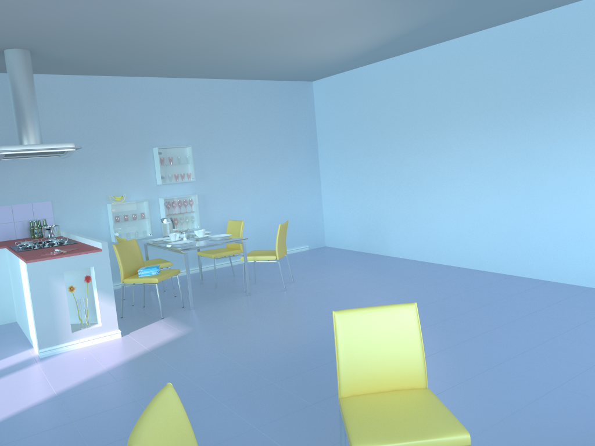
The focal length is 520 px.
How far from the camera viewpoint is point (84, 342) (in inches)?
161

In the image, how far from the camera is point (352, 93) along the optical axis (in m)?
6.97

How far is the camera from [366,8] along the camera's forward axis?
4.18 metres

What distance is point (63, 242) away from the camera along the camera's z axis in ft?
15.7

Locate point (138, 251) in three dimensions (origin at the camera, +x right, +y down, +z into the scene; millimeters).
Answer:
(-1568, 277, 5065)

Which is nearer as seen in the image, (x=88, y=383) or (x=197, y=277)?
(x=88, y=383)

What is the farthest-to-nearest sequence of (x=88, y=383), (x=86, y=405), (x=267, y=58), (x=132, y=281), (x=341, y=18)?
1. (x=267, y=58)
2. (x=132, y=281)
3. (x=341, y=18)
4. (x=88, y=383)
5. (x=86, y=405)

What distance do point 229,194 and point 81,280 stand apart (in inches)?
113

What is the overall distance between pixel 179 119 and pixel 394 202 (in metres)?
2.92

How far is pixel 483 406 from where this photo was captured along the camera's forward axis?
260cm

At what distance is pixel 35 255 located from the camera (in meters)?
4.09

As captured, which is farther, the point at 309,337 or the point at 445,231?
the point at 445,231

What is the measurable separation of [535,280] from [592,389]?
237 centimetres

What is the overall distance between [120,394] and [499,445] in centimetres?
214

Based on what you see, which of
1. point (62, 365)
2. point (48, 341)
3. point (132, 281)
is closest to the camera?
point (62, 365)

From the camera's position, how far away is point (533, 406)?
8.42ft

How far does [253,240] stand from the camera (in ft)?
23.7

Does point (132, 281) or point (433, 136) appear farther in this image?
point (433, 136)

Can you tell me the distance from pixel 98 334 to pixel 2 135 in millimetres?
2675

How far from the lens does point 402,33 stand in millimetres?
5142

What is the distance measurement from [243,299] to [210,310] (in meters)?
0.42

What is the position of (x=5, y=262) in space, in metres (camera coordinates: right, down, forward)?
(-2.81, 0.38, 4.96)

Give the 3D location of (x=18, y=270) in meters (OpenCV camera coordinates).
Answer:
(-2.33, 0.40, 4.31)
